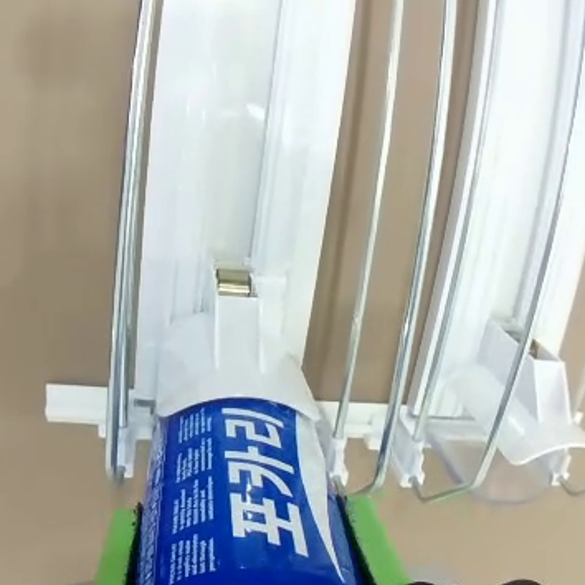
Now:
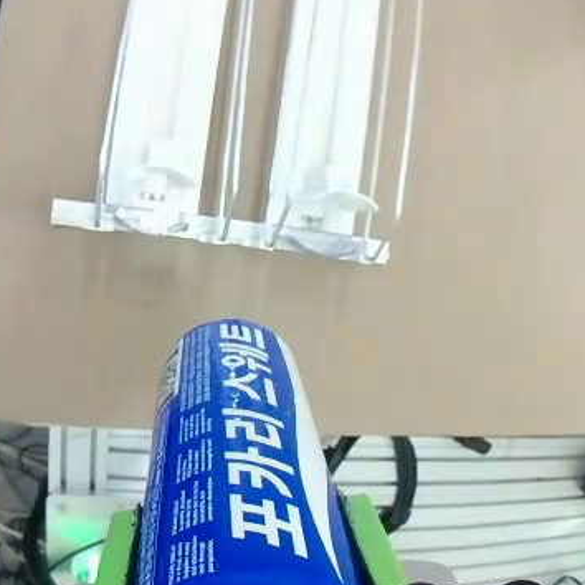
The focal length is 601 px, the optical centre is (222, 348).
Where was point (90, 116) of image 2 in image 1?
[95, 238]
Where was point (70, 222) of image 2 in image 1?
[80, 419]
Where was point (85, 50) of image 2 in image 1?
[74, 107]
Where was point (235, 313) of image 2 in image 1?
hidden
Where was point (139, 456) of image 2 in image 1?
hidden
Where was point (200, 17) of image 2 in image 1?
[303, 33]
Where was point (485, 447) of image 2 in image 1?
out of view
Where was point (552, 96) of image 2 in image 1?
out of view
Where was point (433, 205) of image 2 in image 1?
out of view
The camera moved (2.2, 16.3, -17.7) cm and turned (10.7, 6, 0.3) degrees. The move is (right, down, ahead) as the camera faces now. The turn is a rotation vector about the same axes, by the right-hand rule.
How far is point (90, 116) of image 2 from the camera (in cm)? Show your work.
In image 1: (95, 238)
Lens distortion: too large to triangulate
Depth by eye: about 39.5 cm
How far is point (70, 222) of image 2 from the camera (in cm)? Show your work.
In image 1: (80, 419)
Lens distortion: small
Without the rotation = (80, 419) rotated by (-10.7, -6, -0.3) degrees = (5, 542)
Shift in y = 542 - 222 = 320 px
Pixels from centre = 542 - 348 = 194 px
Depth = (focal length * move down - pixels from centre * move ahead) / shift = (601 * 16.3 - 194 * (-17.7)) / 320 = (9796.3 - (-3433.8)) / 320 = 13230.1 / 320 = 41.3 cm
